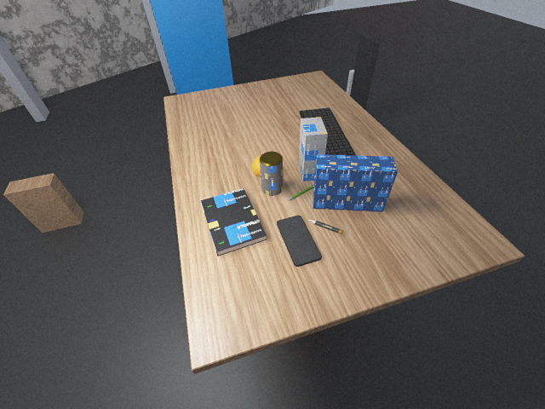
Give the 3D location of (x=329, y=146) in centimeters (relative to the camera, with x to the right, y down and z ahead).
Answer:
(20.1, -20.1, 99.5)

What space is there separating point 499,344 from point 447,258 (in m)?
0.829

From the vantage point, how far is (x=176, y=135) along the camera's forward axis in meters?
1.112

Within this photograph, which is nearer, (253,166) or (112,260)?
(253,166)

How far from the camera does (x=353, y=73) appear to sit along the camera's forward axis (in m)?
1.934

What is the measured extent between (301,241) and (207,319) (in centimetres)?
28.8

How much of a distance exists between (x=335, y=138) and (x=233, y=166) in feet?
1.247

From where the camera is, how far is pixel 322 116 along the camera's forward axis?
44.78 inches

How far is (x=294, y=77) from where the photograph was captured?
56.45 inches

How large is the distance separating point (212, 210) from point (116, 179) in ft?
4.932

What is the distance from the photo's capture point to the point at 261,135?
1.091m

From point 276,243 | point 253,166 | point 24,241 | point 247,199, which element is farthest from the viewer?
point 24,241

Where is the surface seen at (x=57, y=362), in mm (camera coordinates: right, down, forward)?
(-896, 658, 1184)

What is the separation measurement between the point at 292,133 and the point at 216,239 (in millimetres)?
554

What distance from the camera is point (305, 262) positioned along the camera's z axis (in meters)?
0.690

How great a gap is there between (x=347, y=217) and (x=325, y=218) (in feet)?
0.195

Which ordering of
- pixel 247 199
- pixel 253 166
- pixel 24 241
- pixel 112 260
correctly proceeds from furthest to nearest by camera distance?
pixel 24 241 > pixel 112 260 > pixel 253 166 > pixel 247 199

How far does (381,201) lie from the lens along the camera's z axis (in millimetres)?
772

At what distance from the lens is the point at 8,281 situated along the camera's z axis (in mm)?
1455

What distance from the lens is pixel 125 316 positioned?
1308 millimetres

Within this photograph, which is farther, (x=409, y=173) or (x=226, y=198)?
(x=409, y=173)

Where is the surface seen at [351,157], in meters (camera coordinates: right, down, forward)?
(0.205, -0.123, 0.739)
